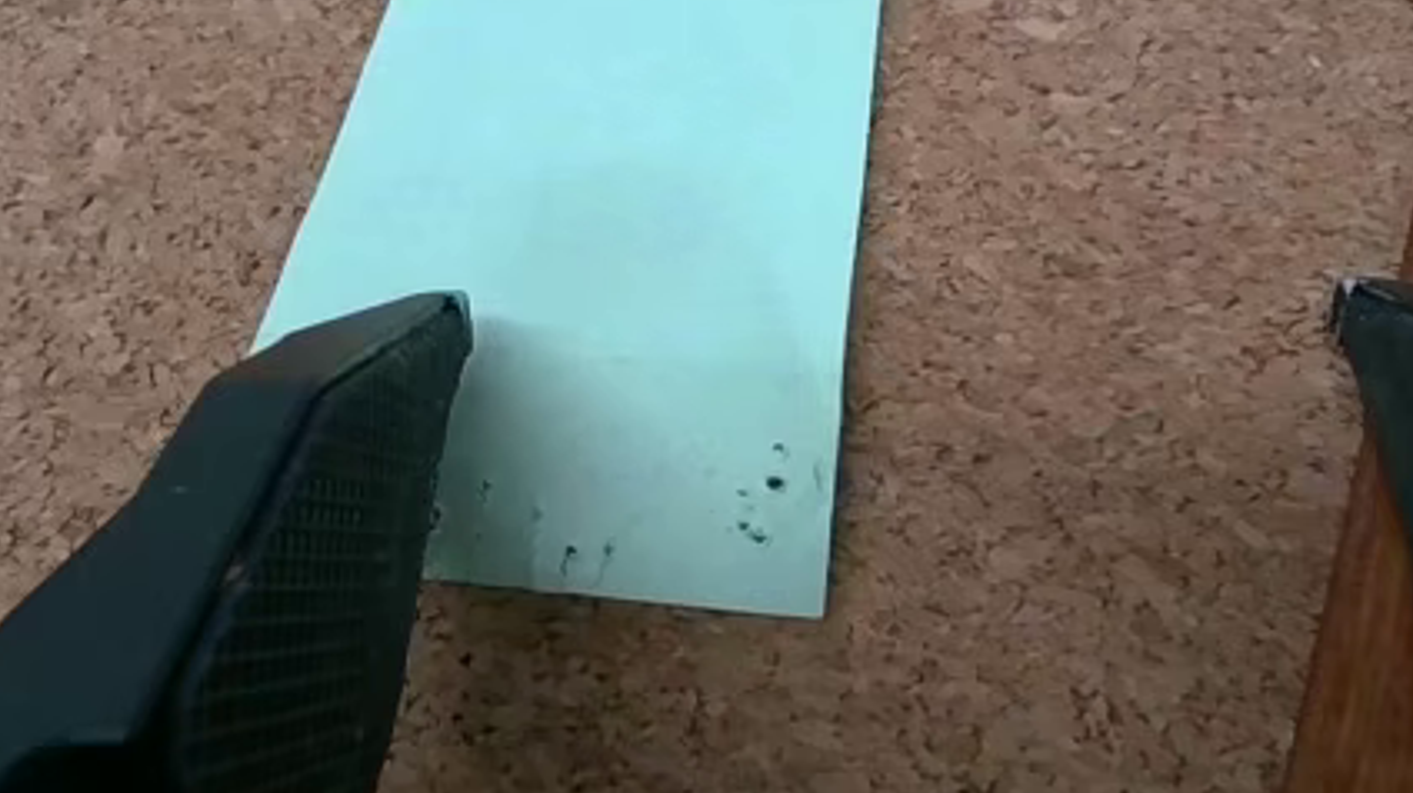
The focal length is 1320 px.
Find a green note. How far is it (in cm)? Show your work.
Pixel: (611, 241)
Edges: (310, 207), (854, 258)
Apparent span = √((854 − 310)² + (258 − 207)²) = 546 px
True span ≈ 4.9 cm
Depth = focal length × true span / apparent span = 1320 × 4.9 / 546 = 11.8 cm
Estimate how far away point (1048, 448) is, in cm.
10.2
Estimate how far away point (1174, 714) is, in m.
0.092
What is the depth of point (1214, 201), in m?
0.113
